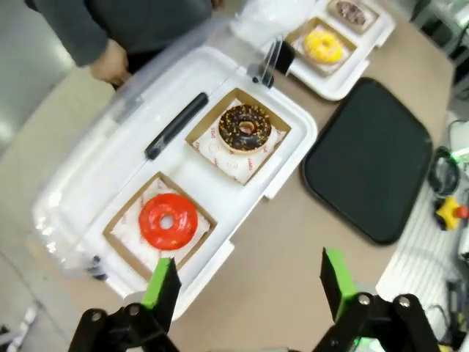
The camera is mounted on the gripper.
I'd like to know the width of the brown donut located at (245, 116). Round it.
9 cm
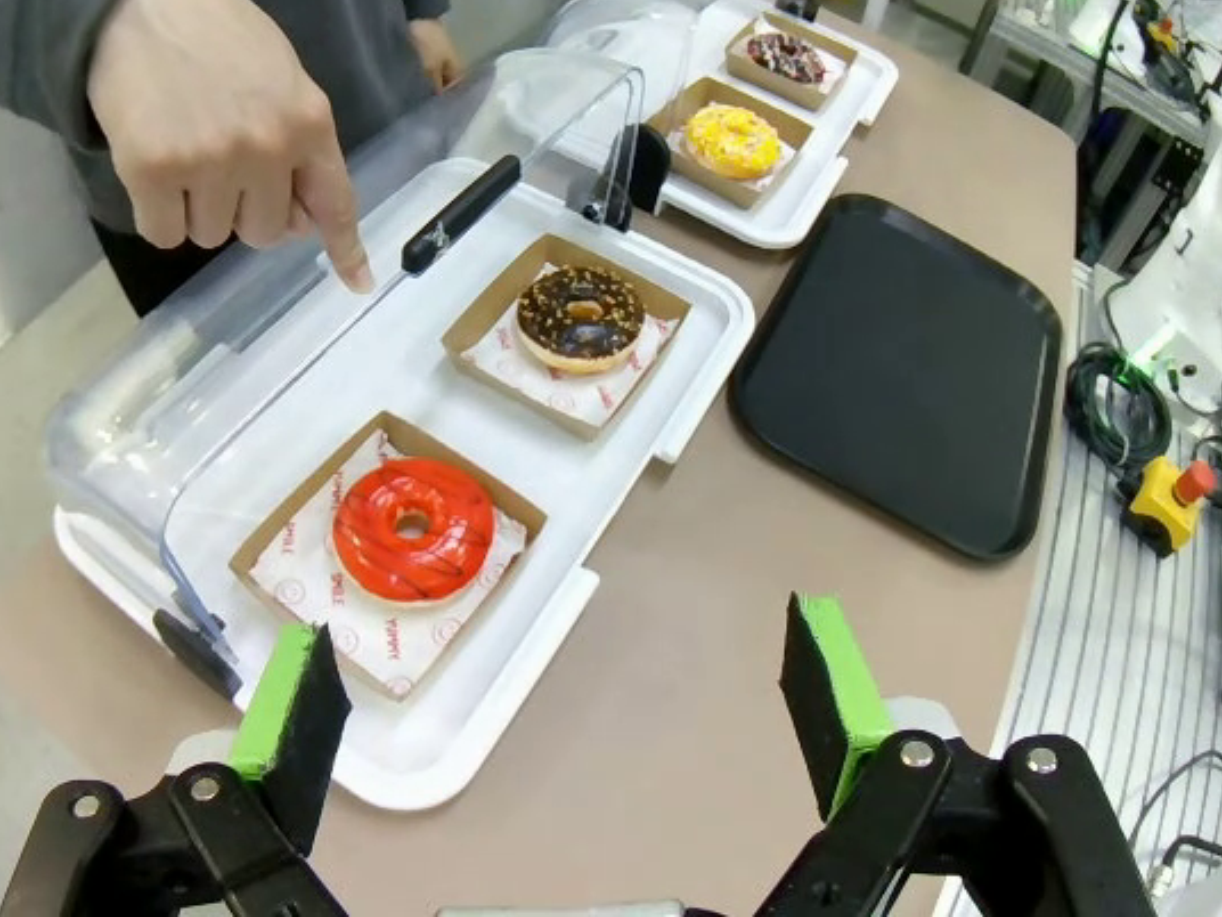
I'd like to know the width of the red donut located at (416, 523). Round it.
9 cm
